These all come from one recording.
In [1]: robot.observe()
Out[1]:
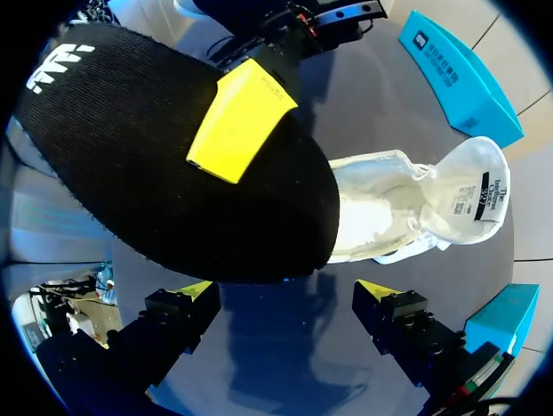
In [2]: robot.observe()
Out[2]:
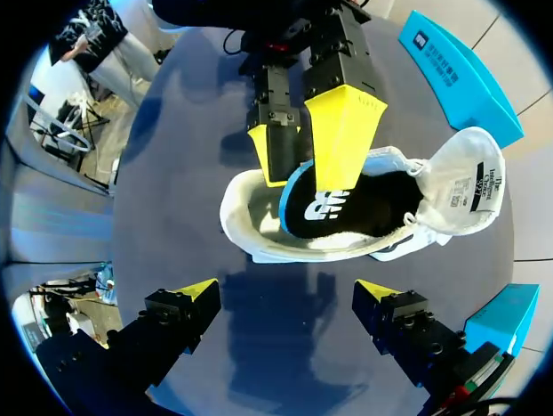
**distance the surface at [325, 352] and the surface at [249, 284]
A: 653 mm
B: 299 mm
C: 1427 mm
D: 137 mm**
D

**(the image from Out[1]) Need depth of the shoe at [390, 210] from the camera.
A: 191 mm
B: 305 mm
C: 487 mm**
A

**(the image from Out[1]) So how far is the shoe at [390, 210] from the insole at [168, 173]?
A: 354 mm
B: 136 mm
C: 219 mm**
C

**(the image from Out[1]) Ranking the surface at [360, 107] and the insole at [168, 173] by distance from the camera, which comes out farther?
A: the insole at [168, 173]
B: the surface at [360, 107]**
B

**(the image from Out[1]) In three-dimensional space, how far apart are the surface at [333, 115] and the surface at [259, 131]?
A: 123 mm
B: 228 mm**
B

